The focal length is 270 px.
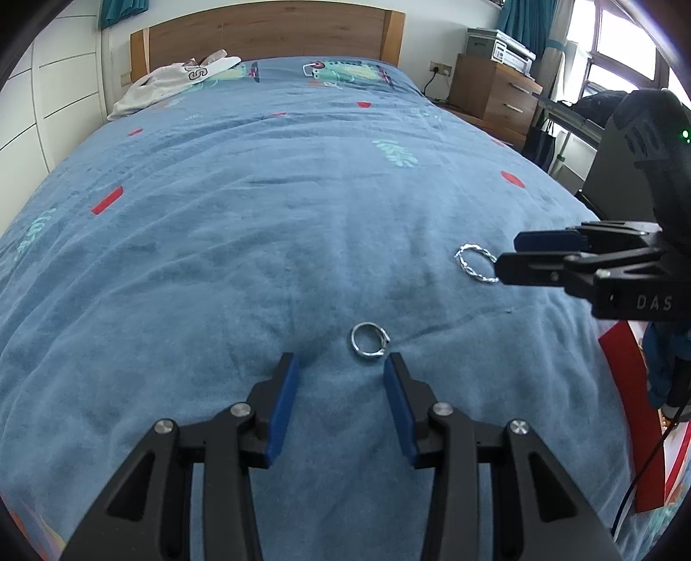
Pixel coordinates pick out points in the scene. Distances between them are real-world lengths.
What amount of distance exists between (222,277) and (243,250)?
24 millimetres

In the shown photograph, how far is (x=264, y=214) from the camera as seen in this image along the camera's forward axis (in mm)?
183

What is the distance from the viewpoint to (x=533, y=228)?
0.234 meters

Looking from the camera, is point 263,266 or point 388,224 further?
point 388,224

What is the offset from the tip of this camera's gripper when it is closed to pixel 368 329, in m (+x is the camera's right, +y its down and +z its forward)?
(0.014, -0.015, 0.005)

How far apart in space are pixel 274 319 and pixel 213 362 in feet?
0.125

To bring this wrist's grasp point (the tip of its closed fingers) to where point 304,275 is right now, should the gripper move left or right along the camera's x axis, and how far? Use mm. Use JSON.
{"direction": "left", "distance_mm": 21}

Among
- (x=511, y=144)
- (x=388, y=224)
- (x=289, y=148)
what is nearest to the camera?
(x=388, y=224)

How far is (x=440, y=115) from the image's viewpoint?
1.977ft

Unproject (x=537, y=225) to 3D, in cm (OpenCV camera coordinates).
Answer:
(22.8, -7.7, 24.2)

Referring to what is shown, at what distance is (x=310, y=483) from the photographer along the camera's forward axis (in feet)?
0.287

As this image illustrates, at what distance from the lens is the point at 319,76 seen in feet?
2.651

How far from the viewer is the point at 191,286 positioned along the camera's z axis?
0.138 meters

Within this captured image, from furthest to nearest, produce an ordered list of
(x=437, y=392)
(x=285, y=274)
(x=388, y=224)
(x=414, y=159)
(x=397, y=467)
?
(x=414, y=159) > (x=388, y=224) > (x=285, y=274) > (x=437, y=392) > (x=397, y=467)

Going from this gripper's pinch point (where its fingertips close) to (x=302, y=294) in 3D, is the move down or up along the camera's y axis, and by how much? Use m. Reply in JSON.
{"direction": "up", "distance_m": 0.033}

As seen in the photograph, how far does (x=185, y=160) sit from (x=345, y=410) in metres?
0.308

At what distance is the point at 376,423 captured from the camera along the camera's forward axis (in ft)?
0.348

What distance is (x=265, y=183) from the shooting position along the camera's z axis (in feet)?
0.698

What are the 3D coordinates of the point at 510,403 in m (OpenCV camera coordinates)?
(0.090, 0.061, 0.112)

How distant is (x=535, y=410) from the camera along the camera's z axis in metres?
0.108

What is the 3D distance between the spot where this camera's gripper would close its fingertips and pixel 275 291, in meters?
0.051

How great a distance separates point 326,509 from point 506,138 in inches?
77.66

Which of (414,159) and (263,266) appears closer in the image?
(263,266)

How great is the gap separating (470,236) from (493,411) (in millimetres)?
143

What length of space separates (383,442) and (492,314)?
0.342ft

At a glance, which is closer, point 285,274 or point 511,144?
point 285,274

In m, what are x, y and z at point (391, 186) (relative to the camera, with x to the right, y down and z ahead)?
(0.047, -0.099, 0.236)
